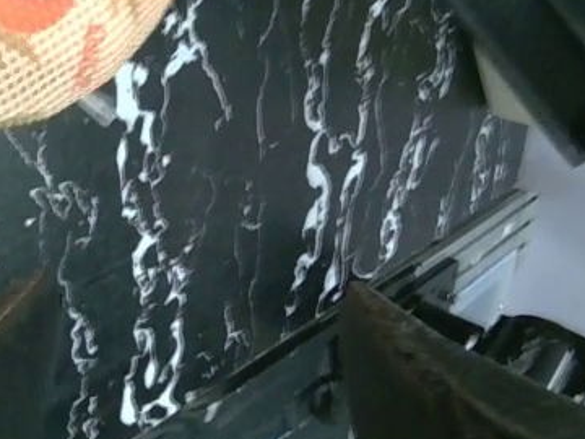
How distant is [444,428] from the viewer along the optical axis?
0.257ft

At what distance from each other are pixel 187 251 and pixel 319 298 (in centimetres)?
15.0

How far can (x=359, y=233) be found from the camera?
48.6 centimetres

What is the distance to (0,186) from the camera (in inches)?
9.35

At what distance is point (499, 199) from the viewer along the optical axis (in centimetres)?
71.6

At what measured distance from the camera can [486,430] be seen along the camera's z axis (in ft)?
0.234

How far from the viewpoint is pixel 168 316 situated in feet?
1.116

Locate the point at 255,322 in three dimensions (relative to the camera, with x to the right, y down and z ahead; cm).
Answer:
(-2.2, 6.0, 41.1)

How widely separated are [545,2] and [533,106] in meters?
0.032

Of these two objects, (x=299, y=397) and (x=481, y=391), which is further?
(x=299, y=397)

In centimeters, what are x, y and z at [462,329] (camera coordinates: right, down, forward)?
(12.9, 8.4, 56.7)

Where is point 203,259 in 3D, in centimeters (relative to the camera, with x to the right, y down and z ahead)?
(-4.5, 2.0, 35.1)

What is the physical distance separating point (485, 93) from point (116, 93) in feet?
1.310

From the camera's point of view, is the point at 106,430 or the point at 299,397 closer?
the point at 106,430

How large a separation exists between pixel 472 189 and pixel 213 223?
1.171 feet

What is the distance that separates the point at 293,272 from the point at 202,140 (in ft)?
0.440

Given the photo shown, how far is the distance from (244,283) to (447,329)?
0.237 m

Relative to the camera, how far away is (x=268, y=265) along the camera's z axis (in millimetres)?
403

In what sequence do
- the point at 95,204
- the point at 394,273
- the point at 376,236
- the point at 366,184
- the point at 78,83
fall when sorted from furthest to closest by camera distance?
the point at 394,273 → the point at 376,236 → the point at 366,184 → the point at 95,204 → the point at 78,83

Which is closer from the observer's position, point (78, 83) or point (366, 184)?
point (78, 83)

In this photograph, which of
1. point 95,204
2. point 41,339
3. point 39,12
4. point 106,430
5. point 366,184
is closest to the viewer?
point 41,339

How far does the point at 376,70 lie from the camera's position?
17.17 inches

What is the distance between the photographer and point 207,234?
347 millimetres
